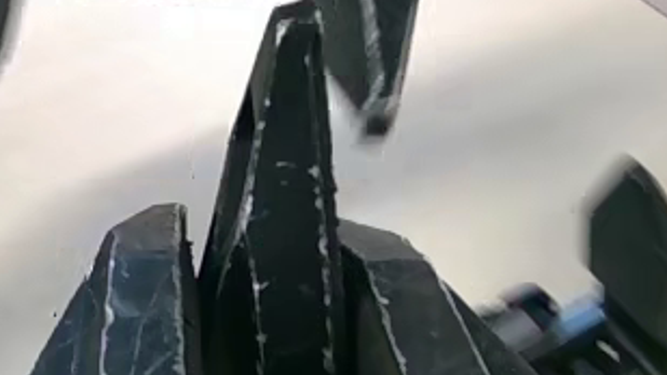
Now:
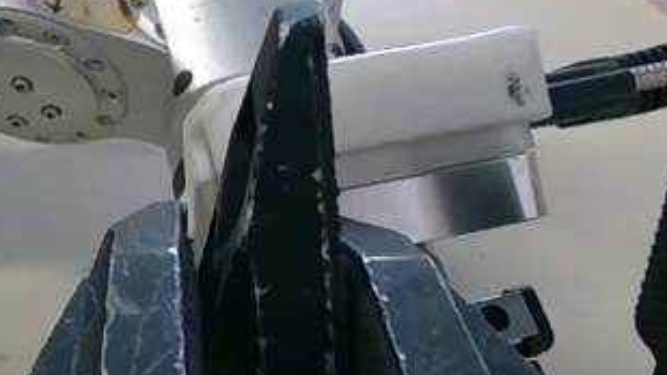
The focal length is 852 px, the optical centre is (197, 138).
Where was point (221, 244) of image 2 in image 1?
on the gripper
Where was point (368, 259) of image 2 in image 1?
on the gripper
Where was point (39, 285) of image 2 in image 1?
hidden
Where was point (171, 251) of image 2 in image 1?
on the gripper
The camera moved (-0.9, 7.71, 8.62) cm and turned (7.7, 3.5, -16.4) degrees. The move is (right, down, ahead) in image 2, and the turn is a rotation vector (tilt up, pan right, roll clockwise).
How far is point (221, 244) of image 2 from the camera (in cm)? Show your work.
Match in image 1: it moves with the camera, so can't triangulate
Depth ≈ 8.3 cm
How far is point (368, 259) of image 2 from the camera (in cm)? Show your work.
Match in image 1: it moves with the camera, so can't triangulate
Depth ≈ 7.8 cm
